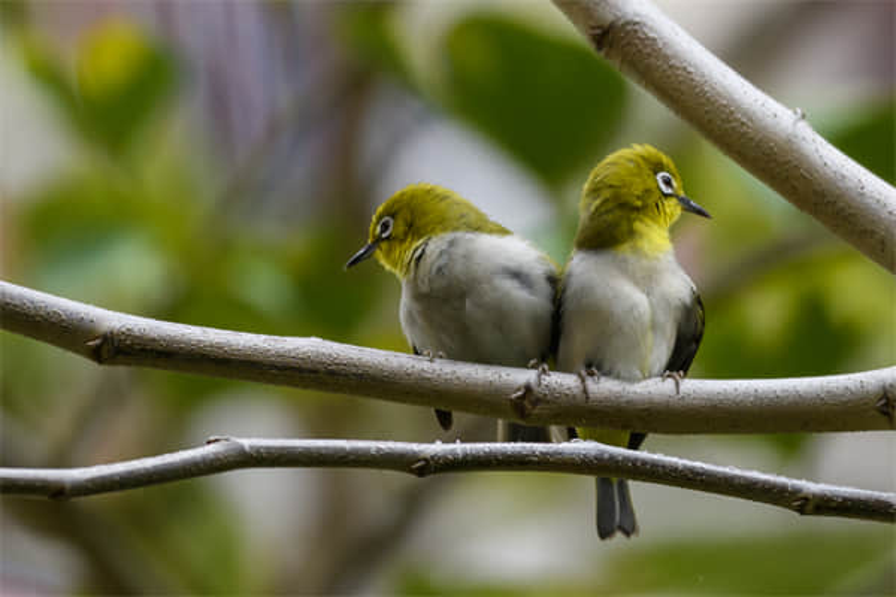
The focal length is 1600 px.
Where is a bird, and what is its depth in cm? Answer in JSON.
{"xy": [627, 297], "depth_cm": 42.0}
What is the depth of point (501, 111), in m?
0.53
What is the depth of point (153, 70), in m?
0.59
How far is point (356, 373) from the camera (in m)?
0.32
